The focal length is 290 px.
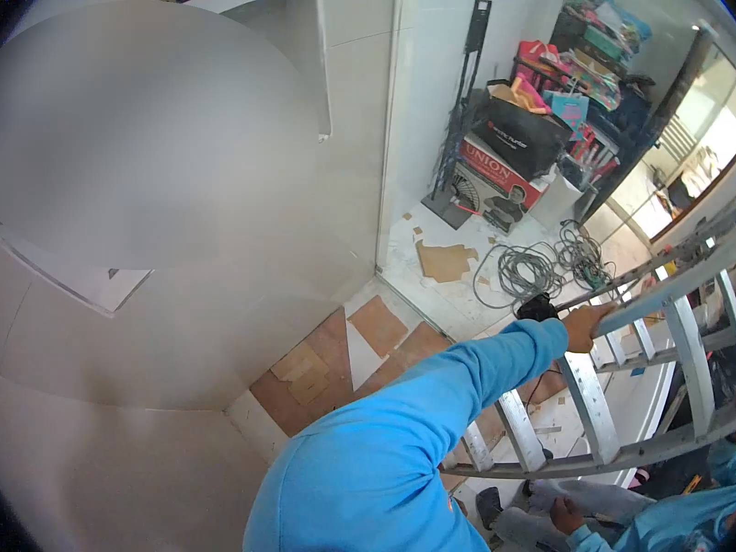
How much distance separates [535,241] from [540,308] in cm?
51.4

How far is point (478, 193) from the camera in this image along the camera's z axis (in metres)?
1.533

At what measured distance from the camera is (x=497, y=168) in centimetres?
127.7

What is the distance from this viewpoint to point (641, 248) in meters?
1.786

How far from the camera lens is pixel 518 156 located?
3.820 feet

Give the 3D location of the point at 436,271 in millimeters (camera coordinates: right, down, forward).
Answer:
(368, -23, 1509)

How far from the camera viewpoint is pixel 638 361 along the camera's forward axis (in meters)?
0.736

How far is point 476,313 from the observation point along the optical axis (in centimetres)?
142.4

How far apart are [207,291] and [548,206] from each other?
2.091m

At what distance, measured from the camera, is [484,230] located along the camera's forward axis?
1627 millimetres

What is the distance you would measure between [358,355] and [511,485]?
43.39 inches

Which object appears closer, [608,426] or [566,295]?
[608,426]

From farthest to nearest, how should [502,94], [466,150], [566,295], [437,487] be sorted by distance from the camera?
[566,295] > [466,150] > [502,94] > [437,487]

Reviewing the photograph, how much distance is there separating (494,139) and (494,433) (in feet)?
4.861

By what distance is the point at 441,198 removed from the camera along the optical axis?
1702 millimetres

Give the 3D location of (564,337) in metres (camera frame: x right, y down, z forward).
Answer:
(0.311, 0.099, 0.365)

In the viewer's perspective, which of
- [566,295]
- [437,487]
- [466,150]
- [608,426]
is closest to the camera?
[437,487]

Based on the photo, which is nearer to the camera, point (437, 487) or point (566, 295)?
point (437, 487)

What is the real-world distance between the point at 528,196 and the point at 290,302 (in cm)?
131.6

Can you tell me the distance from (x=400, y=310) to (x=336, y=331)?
343mm

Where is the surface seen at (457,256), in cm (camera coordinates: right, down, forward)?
(51.3, -11.3, 157.6)

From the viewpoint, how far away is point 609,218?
164.2cm
